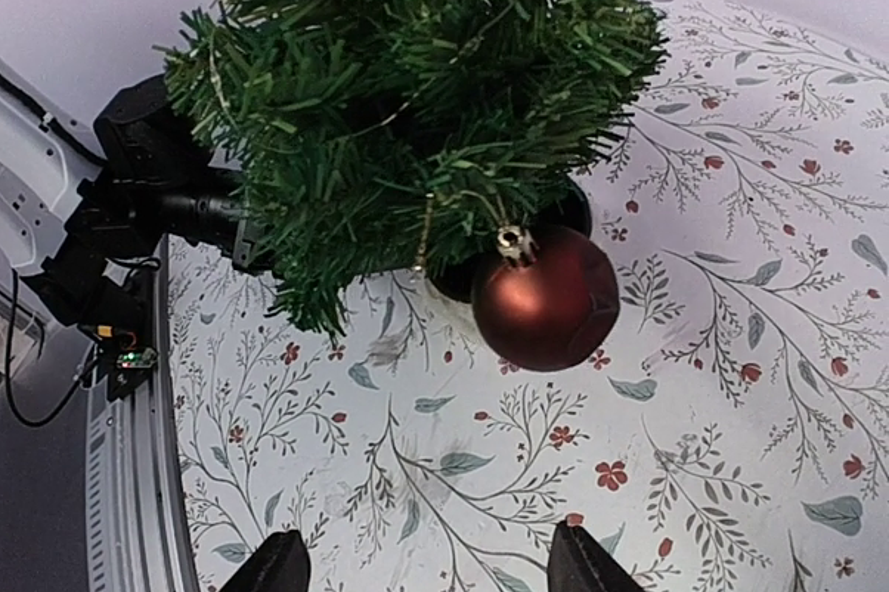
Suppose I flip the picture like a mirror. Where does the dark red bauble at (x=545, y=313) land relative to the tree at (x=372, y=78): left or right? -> left
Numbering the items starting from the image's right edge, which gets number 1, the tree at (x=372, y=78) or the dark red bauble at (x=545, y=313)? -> the dark red bauble
